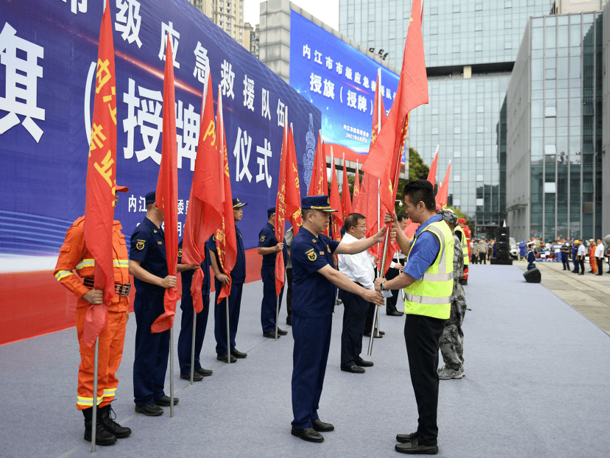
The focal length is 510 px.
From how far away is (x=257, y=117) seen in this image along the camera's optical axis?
1383cm

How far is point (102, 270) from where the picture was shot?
3569 mm

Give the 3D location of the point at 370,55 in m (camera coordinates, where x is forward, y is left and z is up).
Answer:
(28.48, -3.65, 9.62)

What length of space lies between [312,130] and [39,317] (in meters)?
14.3

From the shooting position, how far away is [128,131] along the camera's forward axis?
27.2ft

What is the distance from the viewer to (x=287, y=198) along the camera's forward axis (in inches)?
308

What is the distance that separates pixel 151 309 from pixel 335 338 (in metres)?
3.83

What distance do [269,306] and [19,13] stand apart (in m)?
5.02

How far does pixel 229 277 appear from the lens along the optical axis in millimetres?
5888

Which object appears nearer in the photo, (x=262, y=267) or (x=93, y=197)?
(x=93, y=197)

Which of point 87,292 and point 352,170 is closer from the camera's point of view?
point 87,292

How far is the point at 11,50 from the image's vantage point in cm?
608

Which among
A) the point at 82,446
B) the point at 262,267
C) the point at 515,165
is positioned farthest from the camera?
the point at 515,165

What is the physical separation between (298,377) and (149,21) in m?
7.46

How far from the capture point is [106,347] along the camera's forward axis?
12.3ft

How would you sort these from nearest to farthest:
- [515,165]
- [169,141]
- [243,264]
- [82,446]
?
[82,446] < [169,141] < [243,264] < [515,165]

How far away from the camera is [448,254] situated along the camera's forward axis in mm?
3819

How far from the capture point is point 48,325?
6.84 meters

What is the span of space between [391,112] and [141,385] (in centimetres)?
324

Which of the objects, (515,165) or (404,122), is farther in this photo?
(515,165)

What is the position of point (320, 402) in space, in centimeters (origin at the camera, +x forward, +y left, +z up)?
(466, -14, -158)

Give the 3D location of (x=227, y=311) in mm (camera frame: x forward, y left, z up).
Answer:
(5755, 878, -927)

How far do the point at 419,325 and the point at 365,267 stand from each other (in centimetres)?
255
